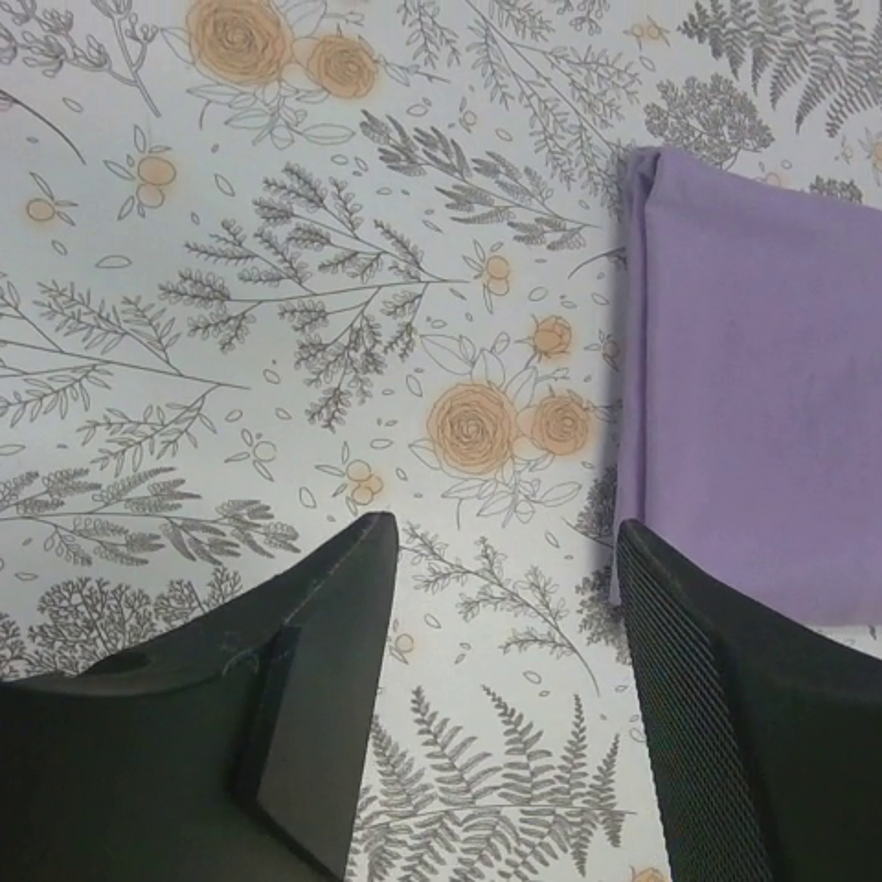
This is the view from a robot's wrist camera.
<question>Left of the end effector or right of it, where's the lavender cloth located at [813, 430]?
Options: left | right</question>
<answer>right</answer>
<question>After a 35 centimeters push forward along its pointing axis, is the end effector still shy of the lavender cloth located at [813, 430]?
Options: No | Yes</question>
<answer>No</answer>
